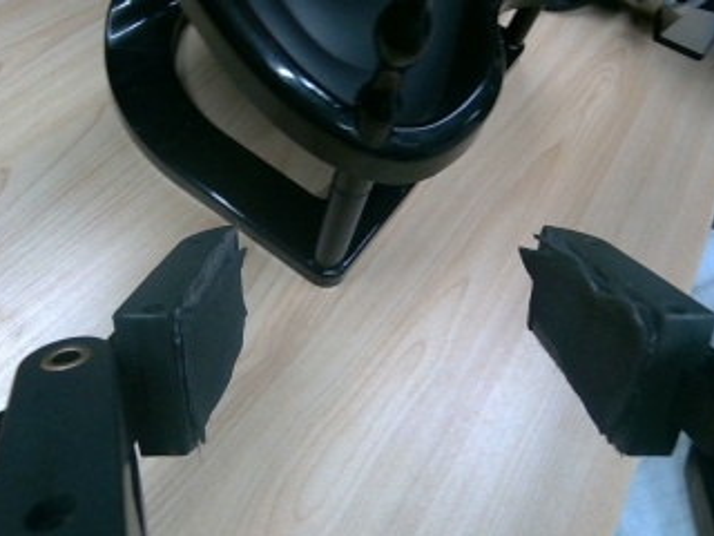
| distance from camera to the spot at pixel (648, 369) (centimetres) | 7.4 |
| the spot at pixel (16, 242) distance from viewpoint (centimetres) | 23.4 |
| the spot at pixel (476, 501)–the spot at pixel (648, 369) distance (centimetres) | 18.0 |
| nearer of the spot at pixel (39, 318) and the spot at pixel (16, 92) | spot at pixel (39, 318) |
